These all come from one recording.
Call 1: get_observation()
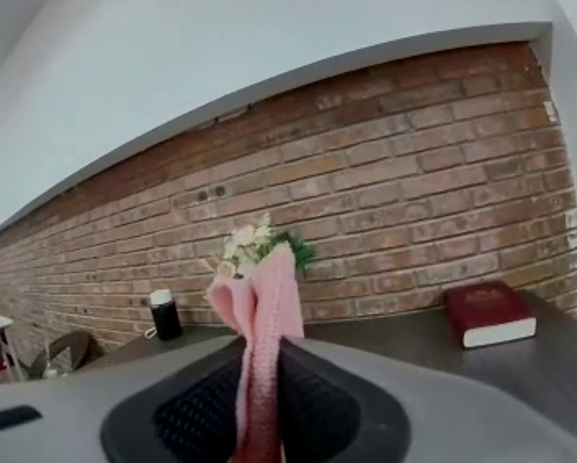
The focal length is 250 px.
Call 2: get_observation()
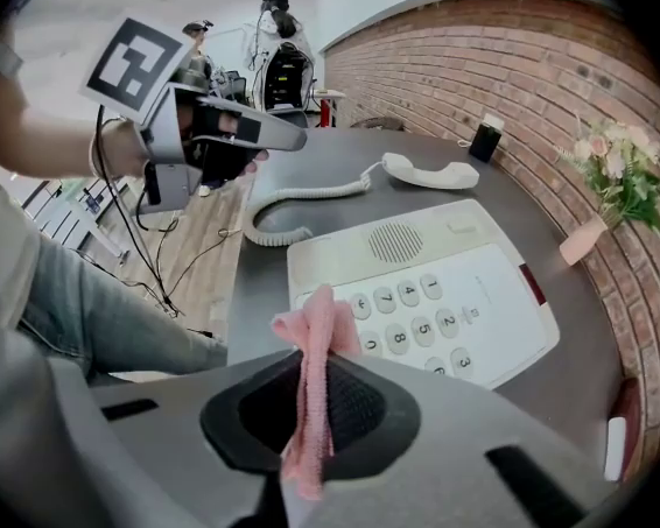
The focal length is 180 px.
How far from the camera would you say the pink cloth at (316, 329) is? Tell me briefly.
The camera is 10.5 cm from the pink cloth at (316, 329).

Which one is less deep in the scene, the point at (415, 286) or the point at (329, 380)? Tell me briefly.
The closer one is the point at (329, 380).

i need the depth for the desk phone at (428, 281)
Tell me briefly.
Its depth is about 12.6 cm.

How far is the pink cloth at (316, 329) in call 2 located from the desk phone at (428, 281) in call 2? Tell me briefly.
Estimated: 9.0 cm.

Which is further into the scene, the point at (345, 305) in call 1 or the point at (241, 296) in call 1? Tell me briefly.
It's the point at (345, 305) in call 1.

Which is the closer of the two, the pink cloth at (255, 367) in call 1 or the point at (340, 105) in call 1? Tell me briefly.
The pink cloth at (255, 367) in call 1 sits closer.

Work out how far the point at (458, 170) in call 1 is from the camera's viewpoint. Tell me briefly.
Roughly 57.9 cm from the viewpoint.

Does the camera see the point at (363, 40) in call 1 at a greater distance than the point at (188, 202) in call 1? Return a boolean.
false

